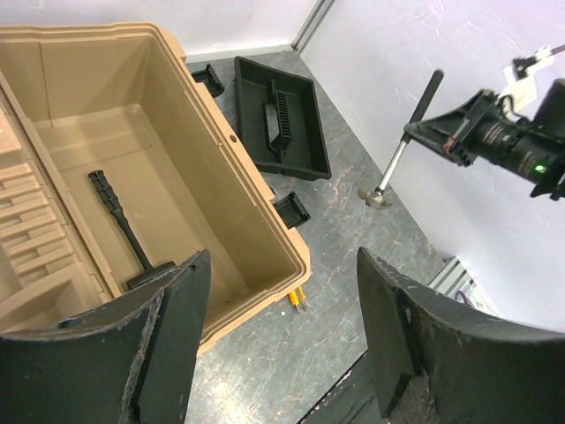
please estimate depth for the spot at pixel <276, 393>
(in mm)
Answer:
About 547mm from the camera.
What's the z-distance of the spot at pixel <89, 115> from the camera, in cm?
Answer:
About 58.3cm.
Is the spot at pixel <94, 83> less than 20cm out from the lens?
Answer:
No
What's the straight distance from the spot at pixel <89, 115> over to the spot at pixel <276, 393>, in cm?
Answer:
Looks like 55.6cm.
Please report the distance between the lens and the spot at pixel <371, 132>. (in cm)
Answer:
Around 93.5cm.
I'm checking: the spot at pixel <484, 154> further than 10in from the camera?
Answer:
Yes
